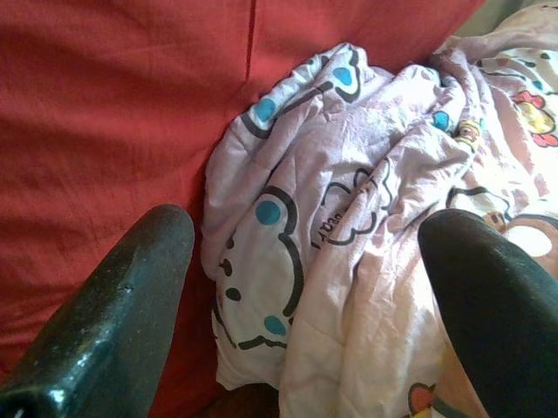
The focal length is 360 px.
Input: I'm trying to tell which is farther from the camera, the point at column 62, row 200 or the point at column 440, row 117.
Output: the point at column 440, row 117
Input: Determine whether the point at column 551, row 312 or the point at column 31, row 135 is closer to the camera.
Output: the point at column 551, row 312
Input: Can you tell if the point at column 369, row 289 is closer to the camera than the point at column 50, row 108? (yes/no)
Output: no
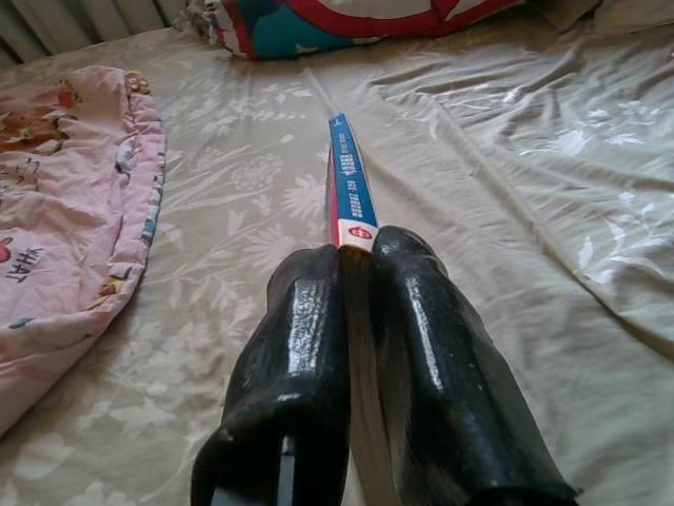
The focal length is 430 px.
Input: I'm trying to tell which is farther from the camera, the point at column 418, row 285 or the point at column 539, row 212.
Output: the point at column 539, row 212
Input: Determine whether the point at column 33, row 333 or the point at column 576, row 42 is closer to the camera.
Output: the point at column 33, row 333
Input: Can you tell if the point at column 481, row 253 is closer to the camera than the point at column 235, row 45? (yes/no)
Output: yes
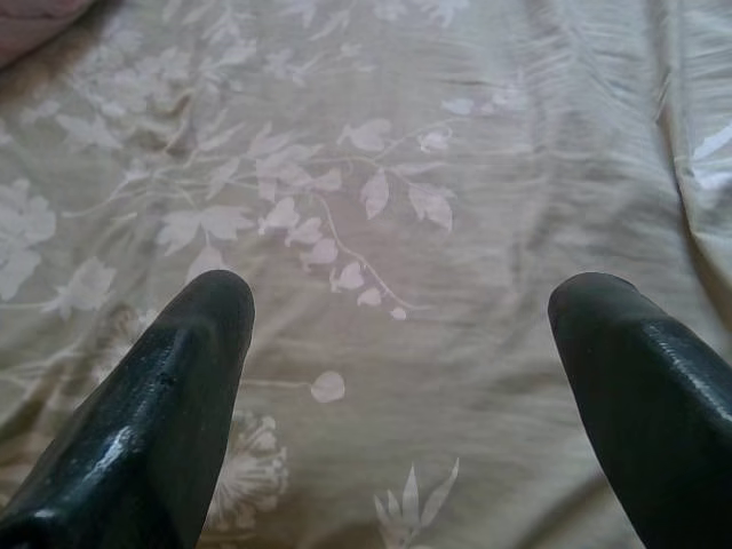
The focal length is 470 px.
Input: I'm trying to tell which is farther from the camera, the point at column 177, row 130 or the point at column 6, row 407.
Output: the point at column 177, row 130
Input: Determine whether the point at column 204, row 102 or the point at column 351, row 504 is closer to the camera.
Output: the point at column 351, row 504
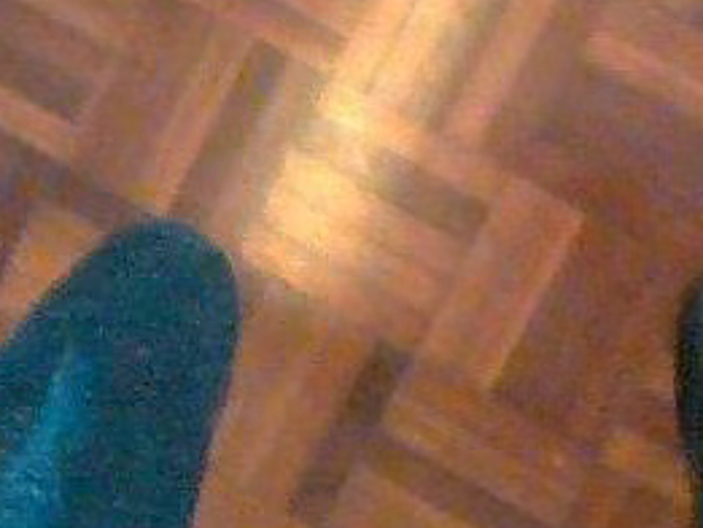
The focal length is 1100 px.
Input: Determine whether the point at column 604, row 33 or the point at column 101, row 378 is closer to the camera.
Output: the point at column 101, row 378
